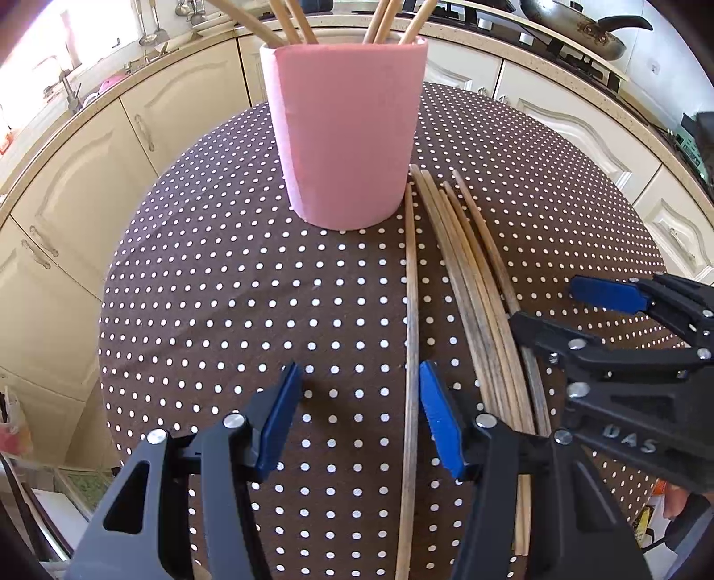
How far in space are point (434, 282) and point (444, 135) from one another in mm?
166

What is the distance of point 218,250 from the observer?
15.2 cm

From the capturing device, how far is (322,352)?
4.99 inches

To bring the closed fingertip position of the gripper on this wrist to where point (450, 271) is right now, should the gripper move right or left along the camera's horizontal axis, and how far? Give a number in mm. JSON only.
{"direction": "right", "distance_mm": 51}

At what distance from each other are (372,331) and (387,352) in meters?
0.013

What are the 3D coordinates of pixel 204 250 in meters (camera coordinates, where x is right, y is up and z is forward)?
(-0.098, 0.031, 0.153)

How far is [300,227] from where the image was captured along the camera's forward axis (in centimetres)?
16.0

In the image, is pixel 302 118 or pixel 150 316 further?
pixel 150 316

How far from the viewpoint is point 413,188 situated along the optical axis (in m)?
0.178

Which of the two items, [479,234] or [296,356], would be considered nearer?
[296,356]

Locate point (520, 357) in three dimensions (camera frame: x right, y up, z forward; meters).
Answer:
(0.085, -0.031, 0.125)

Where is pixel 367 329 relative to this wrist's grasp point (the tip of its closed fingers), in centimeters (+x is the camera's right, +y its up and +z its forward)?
(0.4, 2.0, 0.1)

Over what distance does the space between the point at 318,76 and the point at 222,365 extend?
13.6 centimetres

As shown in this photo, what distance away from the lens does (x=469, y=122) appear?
0.236 m

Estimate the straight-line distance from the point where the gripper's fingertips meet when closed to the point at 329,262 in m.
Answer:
0.060

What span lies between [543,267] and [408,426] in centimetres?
13.2

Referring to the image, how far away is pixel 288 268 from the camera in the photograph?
5.77 inches

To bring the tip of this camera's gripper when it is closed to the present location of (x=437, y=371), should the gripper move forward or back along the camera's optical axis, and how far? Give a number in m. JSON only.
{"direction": "back", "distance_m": 0.027}

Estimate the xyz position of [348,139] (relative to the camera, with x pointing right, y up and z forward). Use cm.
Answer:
(-0.5, 6.8, 10.4)

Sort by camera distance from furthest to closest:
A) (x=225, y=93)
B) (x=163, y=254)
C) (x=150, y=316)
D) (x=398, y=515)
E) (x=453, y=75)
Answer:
(x=225, y=93) > (x=453, y=75) > (x=163, y=254) > (x=150, y=316) > (x=398, y=515)

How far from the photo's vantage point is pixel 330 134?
0.334 ft

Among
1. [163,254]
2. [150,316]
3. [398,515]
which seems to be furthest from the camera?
[163,254]

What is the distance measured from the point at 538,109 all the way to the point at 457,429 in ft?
1.990

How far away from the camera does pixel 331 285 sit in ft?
0.467

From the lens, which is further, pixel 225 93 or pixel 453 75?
pixel 225 93

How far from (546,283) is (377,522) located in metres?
0.165

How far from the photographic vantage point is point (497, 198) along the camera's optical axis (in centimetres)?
17.7
